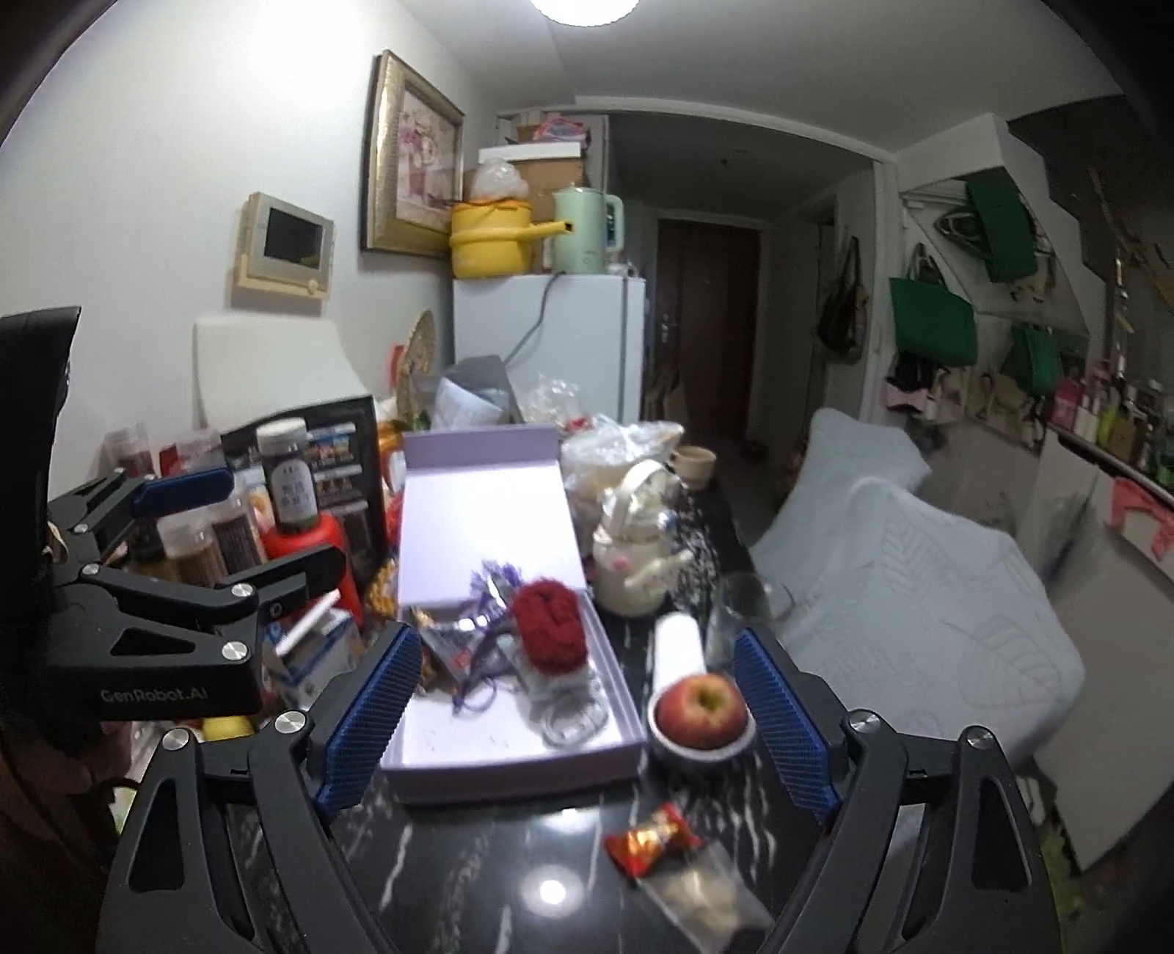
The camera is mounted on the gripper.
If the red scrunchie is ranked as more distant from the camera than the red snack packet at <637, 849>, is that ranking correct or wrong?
correct

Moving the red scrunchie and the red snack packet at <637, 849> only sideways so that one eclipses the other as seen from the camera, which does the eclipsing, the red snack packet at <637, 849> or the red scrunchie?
the red snack packet

